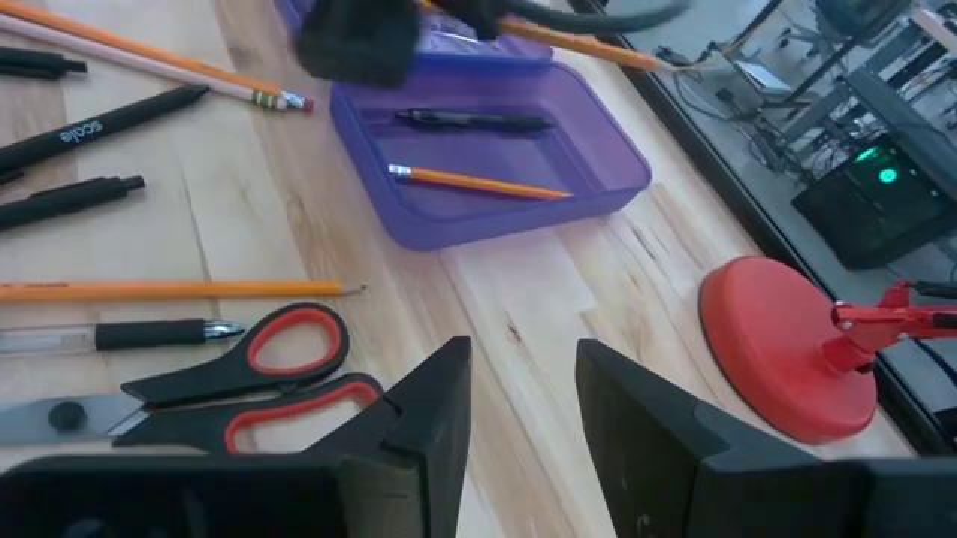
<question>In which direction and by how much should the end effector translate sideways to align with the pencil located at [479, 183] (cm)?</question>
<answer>1.3 centimetres left</answer>
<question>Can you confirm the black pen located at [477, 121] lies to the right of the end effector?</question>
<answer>nope</answer>
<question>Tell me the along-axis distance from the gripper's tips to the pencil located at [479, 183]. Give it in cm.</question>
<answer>23.7 centimetres</answer>
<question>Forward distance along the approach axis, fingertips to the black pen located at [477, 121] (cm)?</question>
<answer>29.2 centimetres</answer>
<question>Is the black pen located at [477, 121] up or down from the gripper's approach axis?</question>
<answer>up</answer>
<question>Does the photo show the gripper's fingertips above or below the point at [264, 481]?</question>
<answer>above</answer>
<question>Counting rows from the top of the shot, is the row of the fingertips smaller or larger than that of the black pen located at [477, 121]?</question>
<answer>larger</answer>
